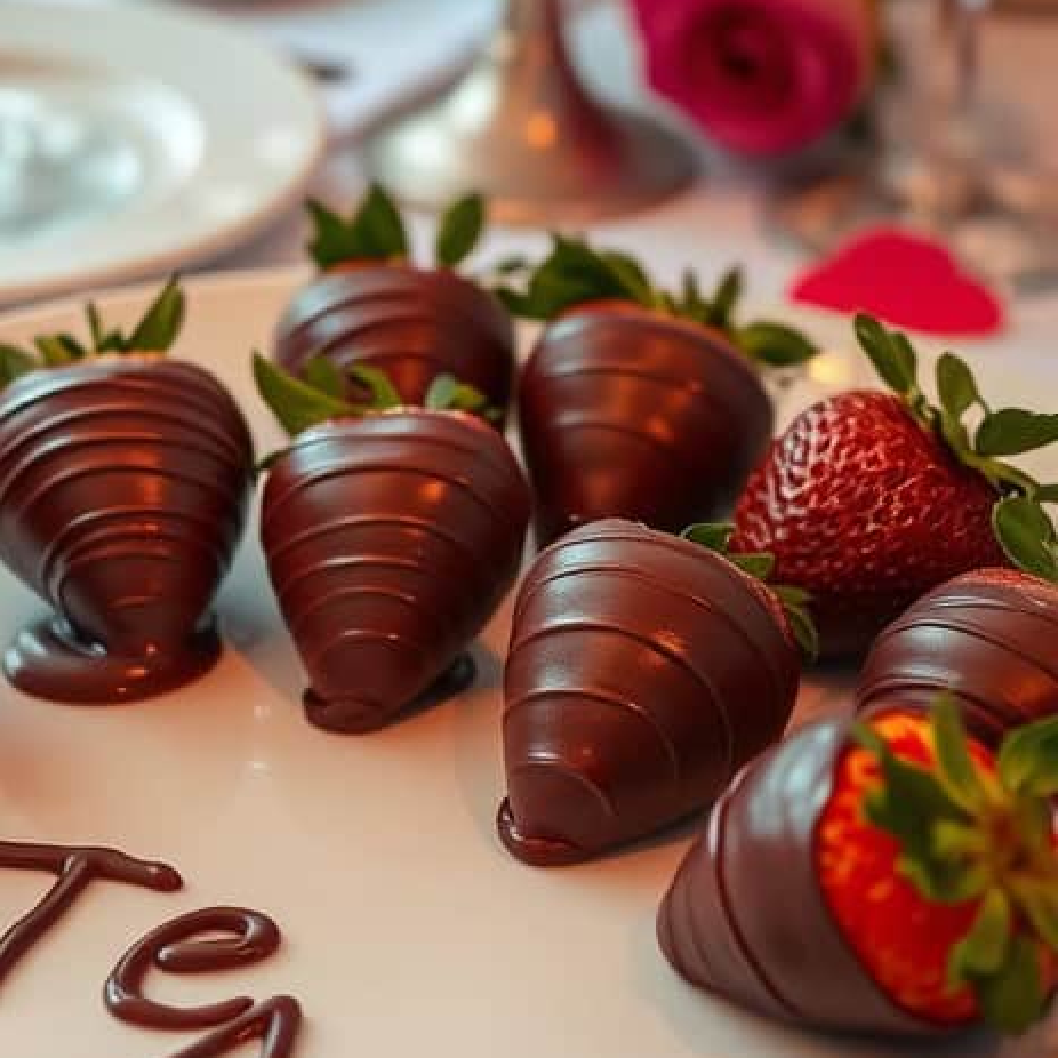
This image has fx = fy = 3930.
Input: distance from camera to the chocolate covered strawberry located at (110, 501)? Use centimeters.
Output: 58.6 cm
